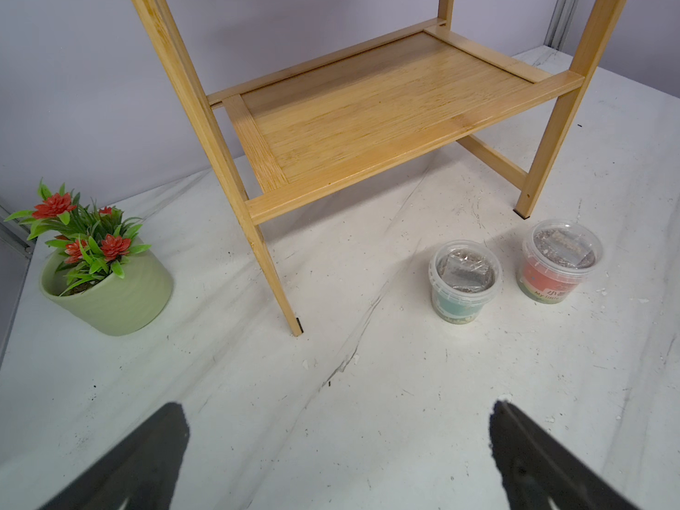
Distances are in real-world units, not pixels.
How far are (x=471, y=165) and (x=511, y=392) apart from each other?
1.089ft

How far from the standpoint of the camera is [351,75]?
1.186 feet

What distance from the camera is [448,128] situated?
0.264 metres

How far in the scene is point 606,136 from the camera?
0.504 metres

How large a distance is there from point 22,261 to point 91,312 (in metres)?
0.297

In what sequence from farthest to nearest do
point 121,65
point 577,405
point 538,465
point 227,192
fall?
point 121,65 → point 577,405 → point 227,192 → point 538,465

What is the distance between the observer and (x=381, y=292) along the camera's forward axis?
385 mm

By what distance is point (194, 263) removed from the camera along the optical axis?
44.9 cm

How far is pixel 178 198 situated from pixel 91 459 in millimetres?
366

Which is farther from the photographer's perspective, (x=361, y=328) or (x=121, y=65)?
(x=121, y=65)

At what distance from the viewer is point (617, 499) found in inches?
2.48

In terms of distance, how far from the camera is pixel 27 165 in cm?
50.5

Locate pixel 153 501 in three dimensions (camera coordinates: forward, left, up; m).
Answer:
(0.082, 0.048, -0.059)

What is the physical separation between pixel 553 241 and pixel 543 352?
0.108 metres

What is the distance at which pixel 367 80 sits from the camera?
35.0 centimetres

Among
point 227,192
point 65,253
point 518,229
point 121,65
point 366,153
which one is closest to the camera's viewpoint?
point 227,192

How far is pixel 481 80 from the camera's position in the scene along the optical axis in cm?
31.6

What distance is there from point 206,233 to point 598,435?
51.1cm

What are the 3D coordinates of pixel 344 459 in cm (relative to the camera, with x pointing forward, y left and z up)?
(28.8, -0.4, -17.3)

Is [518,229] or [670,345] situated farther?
[518,229]

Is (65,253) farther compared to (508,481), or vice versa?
(65,253)

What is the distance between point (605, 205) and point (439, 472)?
1.296 feet

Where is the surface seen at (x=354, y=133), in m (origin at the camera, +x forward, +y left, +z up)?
(0.287, -0.013, 0.107)
